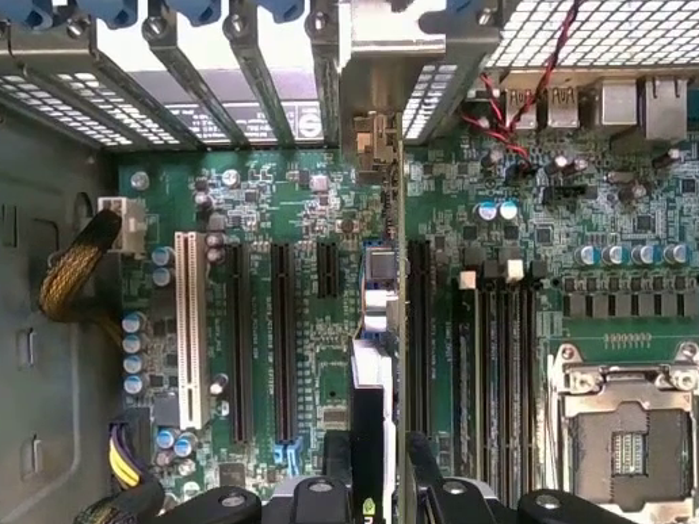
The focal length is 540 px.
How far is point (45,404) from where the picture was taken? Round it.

Point (45,404) sits about 0.19 meters away.

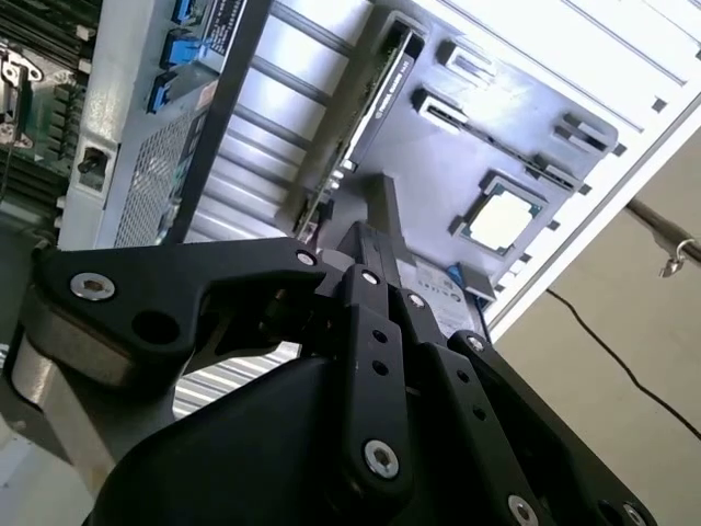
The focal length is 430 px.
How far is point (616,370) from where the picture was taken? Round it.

Point (616,370) sits about 1.66 meters away.

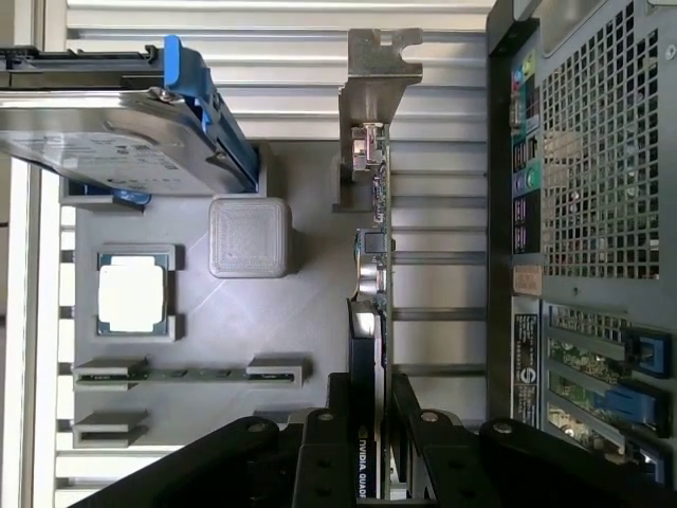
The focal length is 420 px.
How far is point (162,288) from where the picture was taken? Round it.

Point (162,288) sits about 0.27 meters away.

